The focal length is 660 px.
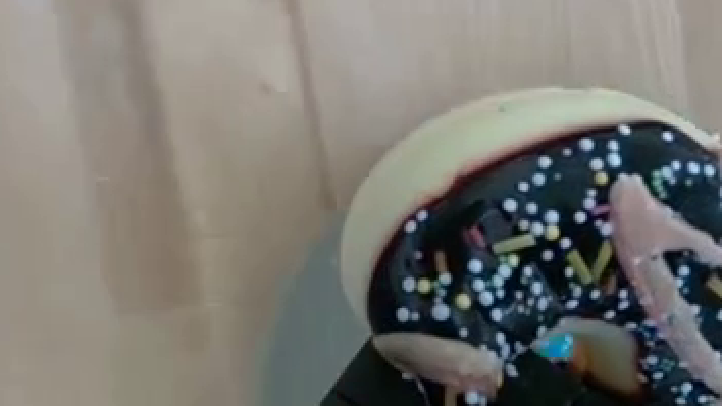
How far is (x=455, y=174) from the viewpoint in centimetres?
8.7

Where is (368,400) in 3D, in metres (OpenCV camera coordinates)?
(0.001, 0.022, 0.073)

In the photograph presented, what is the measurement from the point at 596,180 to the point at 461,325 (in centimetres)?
2.6

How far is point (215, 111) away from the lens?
0.685 ft

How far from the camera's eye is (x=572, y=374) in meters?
0.087

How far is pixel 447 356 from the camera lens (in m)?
0.081

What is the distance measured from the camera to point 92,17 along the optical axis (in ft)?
0.650

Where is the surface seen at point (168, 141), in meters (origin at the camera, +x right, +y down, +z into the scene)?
(-0.060, -0.019, 0.206)

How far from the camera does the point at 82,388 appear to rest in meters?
0.208

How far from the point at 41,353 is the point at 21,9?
104 mm

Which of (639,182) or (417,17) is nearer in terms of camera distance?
(639,182)

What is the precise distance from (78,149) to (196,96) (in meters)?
0.039

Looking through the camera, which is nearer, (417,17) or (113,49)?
(113,49)

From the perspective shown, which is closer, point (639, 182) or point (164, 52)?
point (639, 182)

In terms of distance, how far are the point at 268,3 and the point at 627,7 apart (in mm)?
129

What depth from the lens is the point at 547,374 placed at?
3.12 inches

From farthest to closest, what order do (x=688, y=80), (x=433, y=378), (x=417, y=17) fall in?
(x=688, y=80) → (x=417, y=17) → (x=433, y=378)

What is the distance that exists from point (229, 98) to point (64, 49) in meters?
0.050

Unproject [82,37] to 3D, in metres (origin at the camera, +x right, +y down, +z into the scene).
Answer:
(-0.083, -0.049, 0.198)

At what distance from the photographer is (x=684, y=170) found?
0.283 ft

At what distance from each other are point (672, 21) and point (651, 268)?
0.628ft

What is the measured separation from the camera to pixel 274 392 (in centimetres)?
22.0

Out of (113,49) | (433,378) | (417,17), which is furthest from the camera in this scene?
(417,17)
